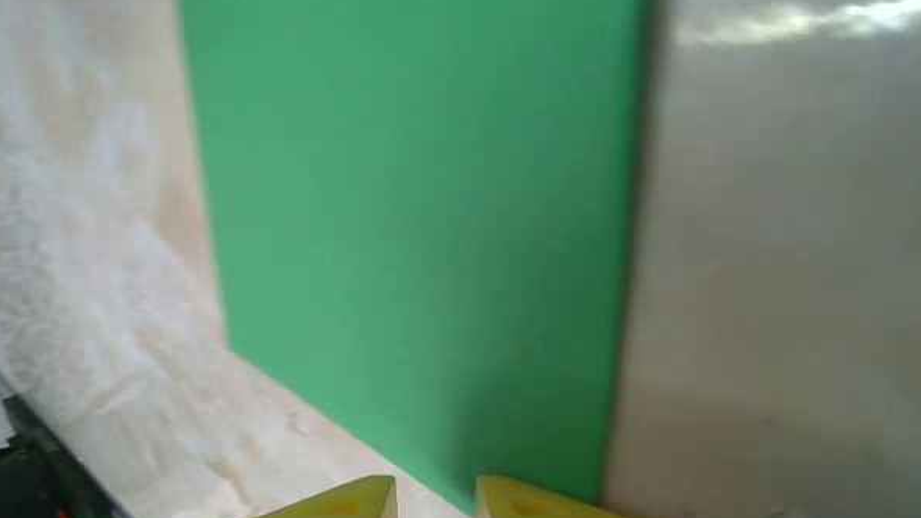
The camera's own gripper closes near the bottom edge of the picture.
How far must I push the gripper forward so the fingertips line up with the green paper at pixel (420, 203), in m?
approx. 0.012m
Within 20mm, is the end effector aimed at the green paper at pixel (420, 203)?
no
